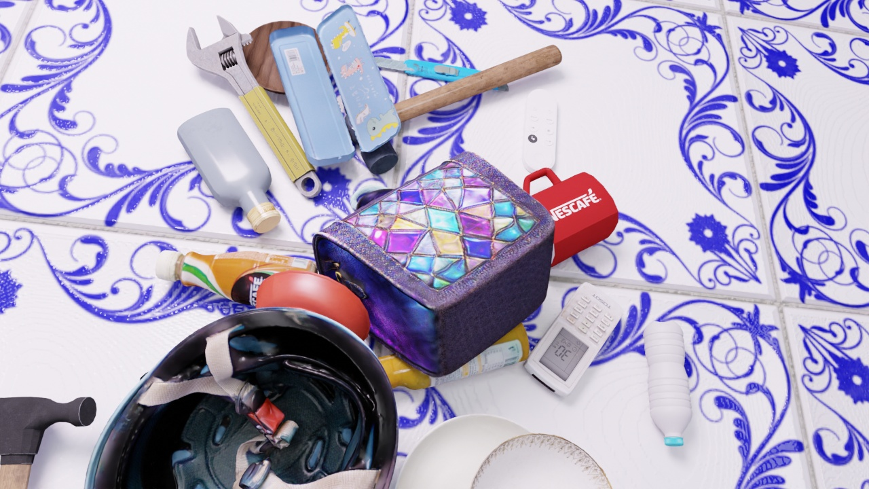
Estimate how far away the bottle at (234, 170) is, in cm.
73.7
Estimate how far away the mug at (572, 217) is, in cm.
75.8
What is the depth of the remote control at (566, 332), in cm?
71.8
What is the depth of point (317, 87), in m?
0.758
